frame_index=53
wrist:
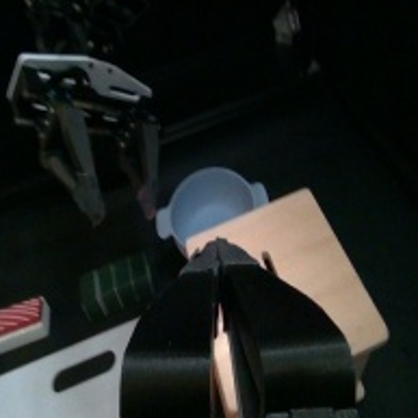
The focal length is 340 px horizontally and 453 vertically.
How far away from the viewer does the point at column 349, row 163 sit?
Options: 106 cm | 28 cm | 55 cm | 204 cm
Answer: 55 cm
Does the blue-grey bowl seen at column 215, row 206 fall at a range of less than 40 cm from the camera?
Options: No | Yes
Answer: No
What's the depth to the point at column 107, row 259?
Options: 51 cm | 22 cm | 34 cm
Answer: 51 cm
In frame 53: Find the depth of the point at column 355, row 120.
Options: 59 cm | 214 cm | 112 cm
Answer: 59 cm
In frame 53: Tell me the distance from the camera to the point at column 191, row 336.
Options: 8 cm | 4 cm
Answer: 8 cm
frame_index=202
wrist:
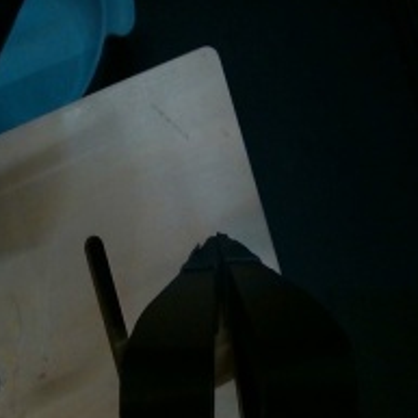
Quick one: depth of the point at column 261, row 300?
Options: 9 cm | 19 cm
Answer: 9 cm
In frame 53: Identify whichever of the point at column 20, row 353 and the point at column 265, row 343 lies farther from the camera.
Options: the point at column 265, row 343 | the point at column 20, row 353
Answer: the point at column 20, row 353
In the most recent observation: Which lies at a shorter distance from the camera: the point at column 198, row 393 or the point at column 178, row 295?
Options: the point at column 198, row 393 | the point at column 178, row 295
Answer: the point at column 198, row 393
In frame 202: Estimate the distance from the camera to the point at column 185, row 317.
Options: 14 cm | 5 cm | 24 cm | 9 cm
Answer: 9 cm
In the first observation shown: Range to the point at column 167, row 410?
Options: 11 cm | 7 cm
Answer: 7 cm
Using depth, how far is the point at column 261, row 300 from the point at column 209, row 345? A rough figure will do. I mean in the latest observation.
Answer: 2 cm
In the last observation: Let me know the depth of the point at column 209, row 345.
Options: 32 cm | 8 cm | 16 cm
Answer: 8 cm
